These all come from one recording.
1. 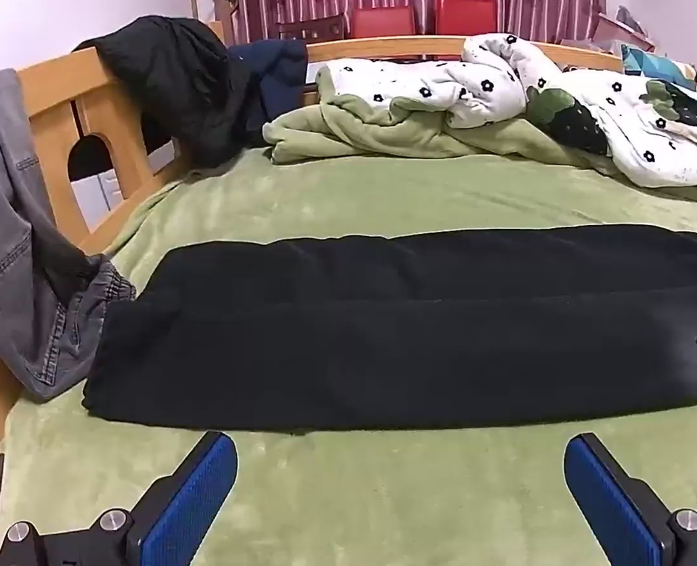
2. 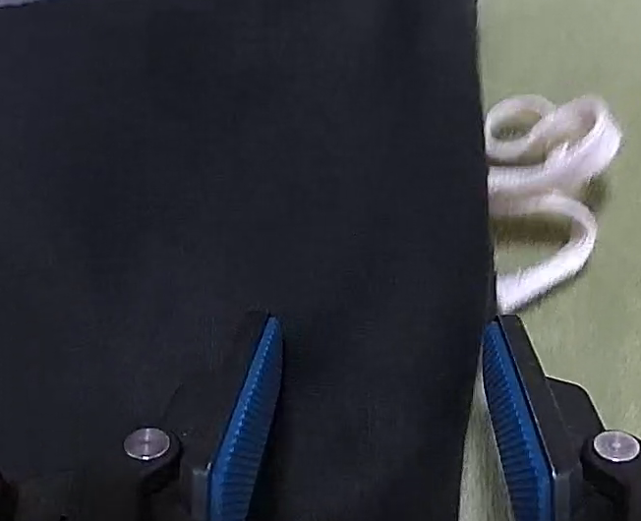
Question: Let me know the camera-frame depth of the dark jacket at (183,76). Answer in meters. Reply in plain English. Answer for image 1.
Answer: Roughly 0.732 meters from the viewpoint.

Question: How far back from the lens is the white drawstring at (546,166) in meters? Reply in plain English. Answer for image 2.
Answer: 0.170 meters.

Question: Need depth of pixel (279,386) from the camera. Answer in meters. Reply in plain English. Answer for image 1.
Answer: About 0.341 meters from the camera.

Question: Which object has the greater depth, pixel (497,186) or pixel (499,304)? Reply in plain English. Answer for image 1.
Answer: Pixel (497,186), by depth.

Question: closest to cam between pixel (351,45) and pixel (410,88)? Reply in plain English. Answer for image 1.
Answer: Pixel (410,88), by the look of it.

